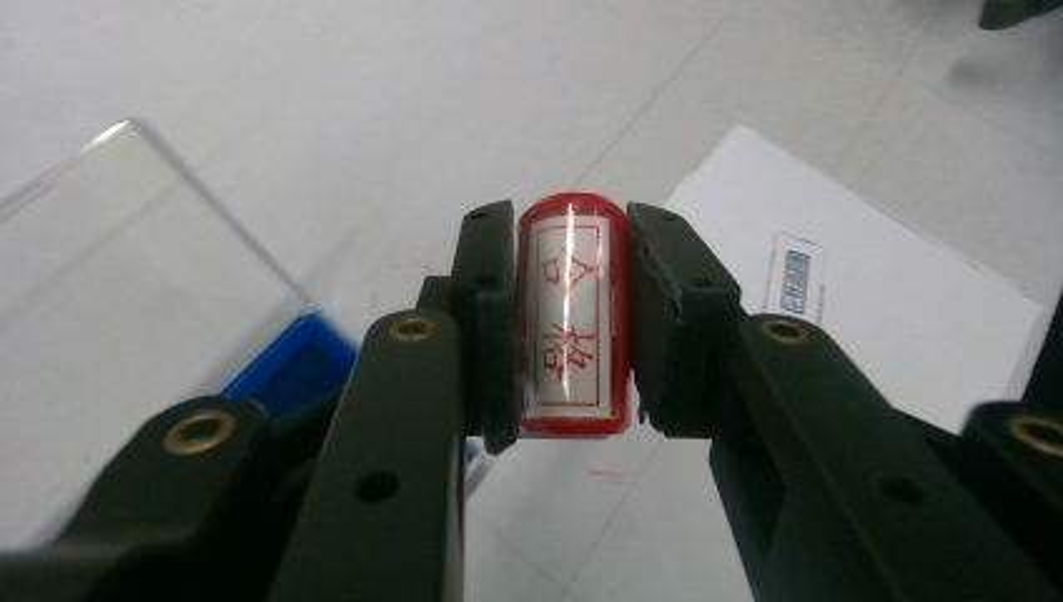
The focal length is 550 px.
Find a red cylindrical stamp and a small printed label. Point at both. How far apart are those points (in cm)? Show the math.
Red cylindrical stamp: at (572, 312), depth ≈ 10.3 cm
Small printed label: at (793, 272), depth ≈ 23.4 cm
Offset in the image plane ≈ 10.6 cm
Depth offset = 23.4 − 10.3 = 13.1 cm
Distance = √(offset in the image plane² + depth offset²) = √(10.6² + 13.1²) = 16.9 cm
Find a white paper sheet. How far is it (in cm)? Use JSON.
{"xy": [878, 289], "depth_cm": 23.4}
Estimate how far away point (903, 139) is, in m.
0.268
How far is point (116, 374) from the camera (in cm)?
20.5
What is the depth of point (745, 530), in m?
0.077
